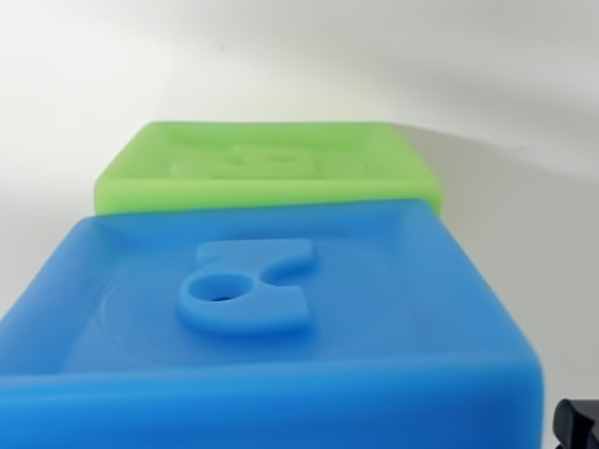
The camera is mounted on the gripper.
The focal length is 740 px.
* **pixel (407, 360) / pixel (380, 142) distance (cm):** 9
* **Euclidean distance pixel (6, 22) to pixel (410, 46) (cm):** 9
* **spatial distance pixel (79, 388) to pixel (300, 119) (cm):** 11
